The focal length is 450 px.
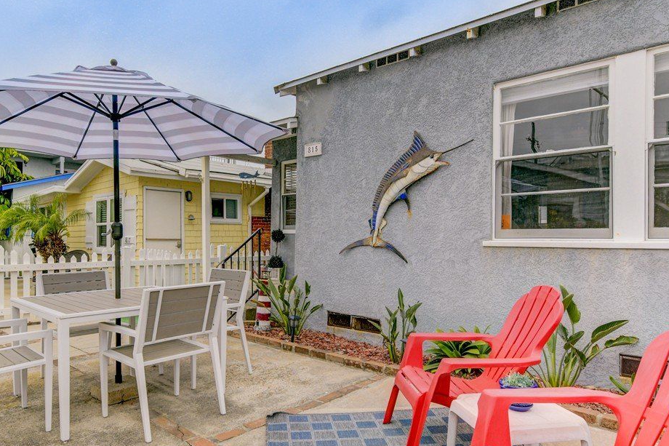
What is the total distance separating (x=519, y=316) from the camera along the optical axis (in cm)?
323

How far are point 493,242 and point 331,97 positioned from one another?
9.28 ft

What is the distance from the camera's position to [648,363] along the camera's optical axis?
2.24 m

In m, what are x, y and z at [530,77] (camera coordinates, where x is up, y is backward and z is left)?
(1.37, -4.43, -1.82)

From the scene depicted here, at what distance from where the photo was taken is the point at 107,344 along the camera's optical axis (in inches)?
133

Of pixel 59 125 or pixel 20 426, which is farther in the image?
pixel 59 125

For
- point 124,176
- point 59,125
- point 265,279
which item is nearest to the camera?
point 59,125

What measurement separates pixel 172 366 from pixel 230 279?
1080mm

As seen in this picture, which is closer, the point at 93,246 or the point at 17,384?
the point at 17,384

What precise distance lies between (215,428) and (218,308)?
37.3 inches

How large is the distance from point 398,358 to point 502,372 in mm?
1714

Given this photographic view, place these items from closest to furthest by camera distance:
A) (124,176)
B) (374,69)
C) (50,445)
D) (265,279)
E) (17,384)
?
(50,445), (17,384), (374,69), (265,279), (124,176)

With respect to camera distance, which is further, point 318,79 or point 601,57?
point 318,79

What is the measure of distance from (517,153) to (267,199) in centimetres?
920

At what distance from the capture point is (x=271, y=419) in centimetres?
329

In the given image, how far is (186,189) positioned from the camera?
11244mm

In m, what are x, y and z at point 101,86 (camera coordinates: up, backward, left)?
(0.93, -2.93, 1.59)

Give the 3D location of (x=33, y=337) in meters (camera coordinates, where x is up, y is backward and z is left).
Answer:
(-0.84, -3.09, 2.23)

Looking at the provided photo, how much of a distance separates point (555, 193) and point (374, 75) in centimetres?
248

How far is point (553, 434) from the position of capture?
2.38m

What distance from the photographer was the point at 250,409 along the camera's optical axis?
3473 mm

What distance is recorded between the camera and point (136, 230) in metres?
10.5

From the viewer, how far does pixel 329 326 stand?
19.2 feet
